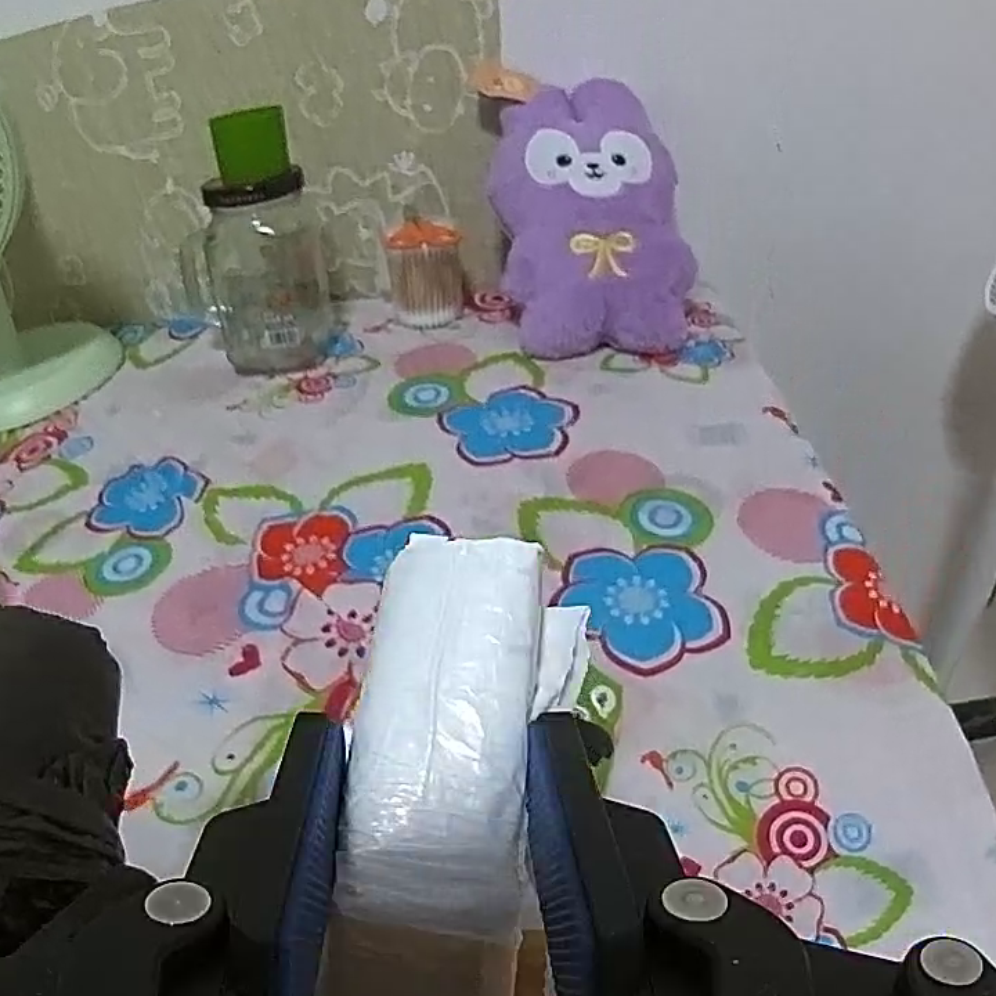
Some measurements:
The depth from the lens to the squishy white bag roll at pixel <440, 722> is 11.7 centimeters.
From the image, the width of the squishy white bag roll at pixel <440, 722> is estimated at 2.5 centimeters.
